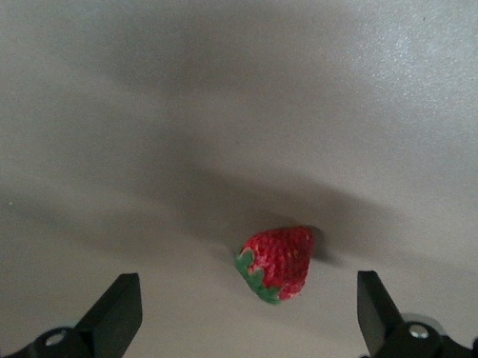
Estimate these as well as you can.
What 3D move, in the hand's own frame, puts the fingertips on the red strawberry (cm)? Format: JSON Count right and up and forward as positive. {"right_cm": 1.0, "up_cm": 1.1, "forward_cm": -0.8}
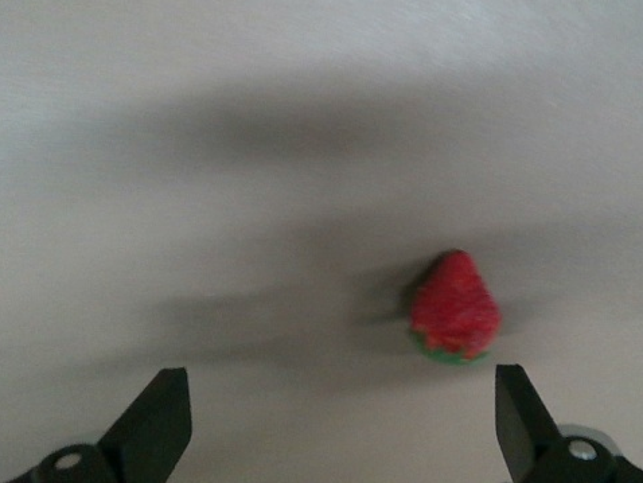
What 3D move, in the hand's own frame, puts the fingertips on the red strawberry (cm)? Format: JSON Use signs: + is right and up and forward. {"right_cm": 3.7, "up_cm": 1.4, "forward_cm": 1.2}
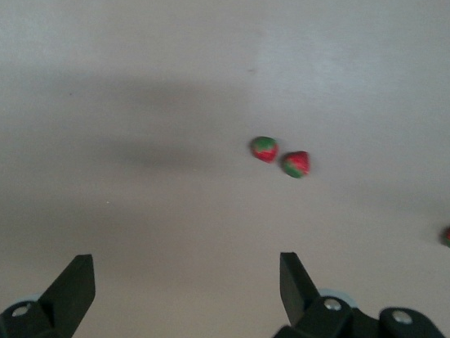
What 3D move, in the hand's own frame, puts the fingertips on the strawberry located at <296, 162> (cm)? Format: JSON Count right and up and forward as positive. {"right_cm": 12.6, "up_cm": 0.7, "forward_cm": 24.2}
